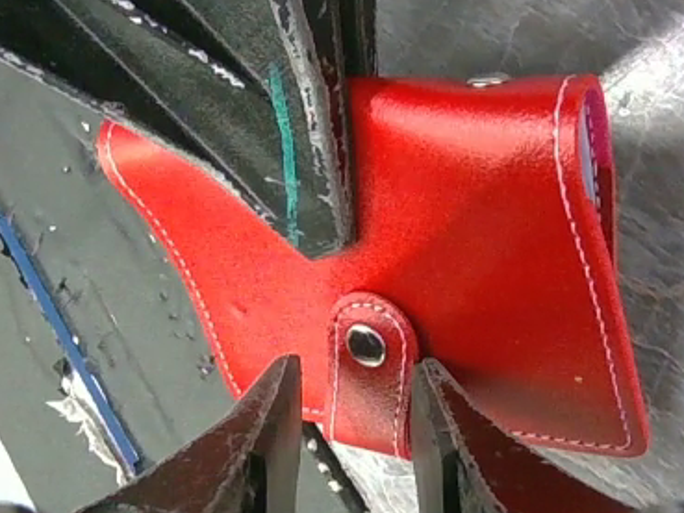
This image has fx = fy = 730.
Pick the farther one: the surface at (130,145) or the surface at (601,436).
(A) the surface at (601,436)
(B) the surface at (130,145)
(B)
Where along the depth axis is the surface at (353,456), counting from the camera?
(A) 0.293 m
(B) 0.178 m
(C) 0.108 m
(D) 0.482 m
(B)
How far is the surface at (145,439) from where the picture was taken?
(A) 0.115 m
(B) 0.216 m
(B)
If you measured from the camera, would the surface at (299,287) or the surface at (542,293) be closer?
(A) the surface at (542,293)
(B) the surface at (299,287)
(A)
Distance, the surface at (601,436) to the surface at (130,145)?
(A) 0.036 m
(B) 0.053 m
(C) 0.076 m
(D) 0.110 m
(D)
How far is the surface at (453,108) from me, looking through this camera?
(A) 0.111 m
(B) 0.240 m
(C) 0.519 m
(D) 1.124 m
(A)
